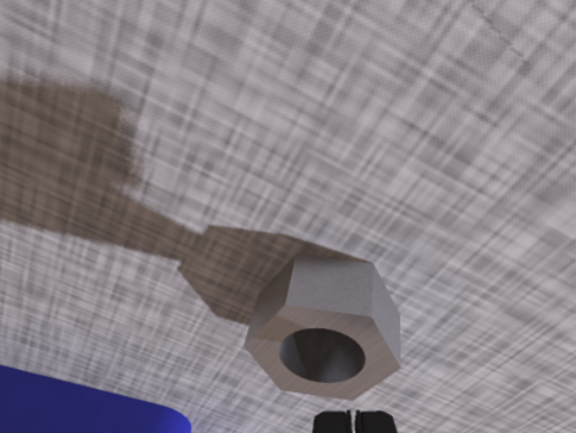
closest to fingertips? the spot at pixel (402, 187) / the nut near (330, 306)
A. the nut near (330, 306)
B. the spot at pixel (402, 187)
A
What is the depth value of the spot at pixel (89, 202)?
A. 6.1 centimeters
B. 11.8 centimeters
B
Figure out whether the spot at pixel (89, 202) lies left or right of the hand.
A. left
B. right
A
